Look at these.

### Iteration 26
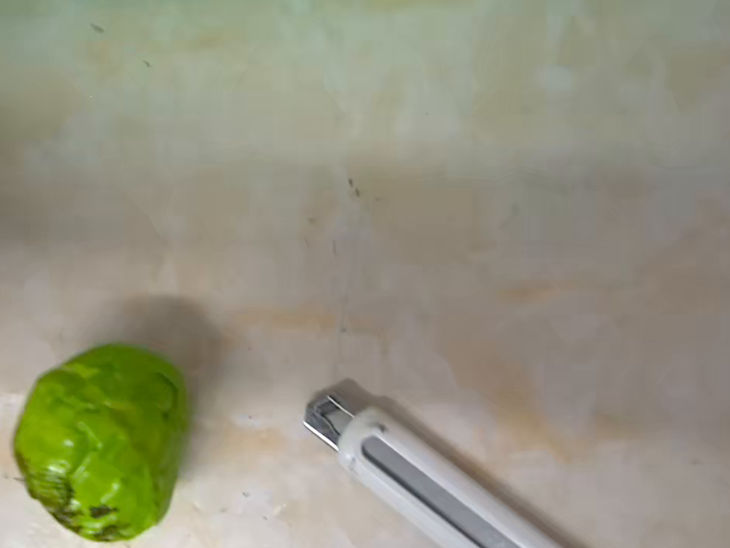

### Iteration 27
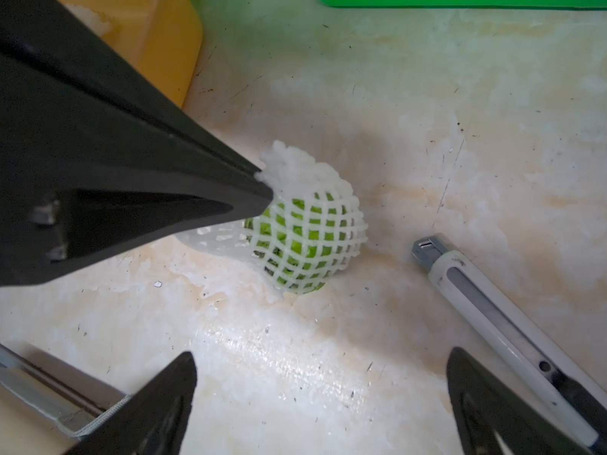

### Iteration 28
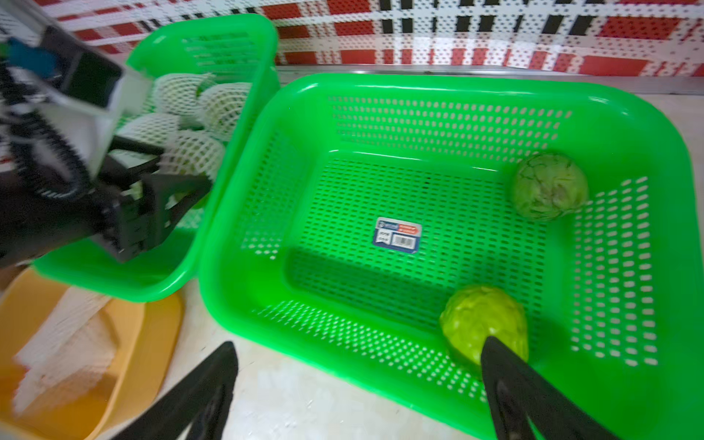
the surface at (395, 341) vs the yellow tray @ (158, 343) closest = the surface at (395, 341)
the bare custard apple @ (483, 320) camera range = 0.197 m
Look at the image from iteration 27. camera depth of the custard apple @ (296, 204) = 0.126 m
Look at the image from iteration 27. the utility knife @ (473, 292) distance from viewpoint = 0.163 m
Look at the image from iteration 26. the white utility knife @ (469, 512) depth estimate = 0.215 m
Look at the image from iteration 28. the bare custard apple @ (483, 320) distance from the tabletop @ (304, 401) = 0.205 m
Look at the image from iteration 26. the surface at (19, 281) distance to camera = 0.227 m
